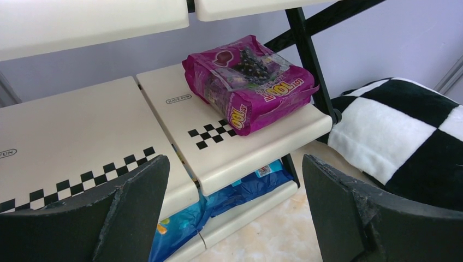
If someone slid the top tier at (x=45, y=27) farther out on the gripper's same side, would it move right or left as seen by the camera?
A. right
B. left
B
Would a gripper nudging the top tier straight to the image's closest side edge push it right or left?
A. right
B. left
B
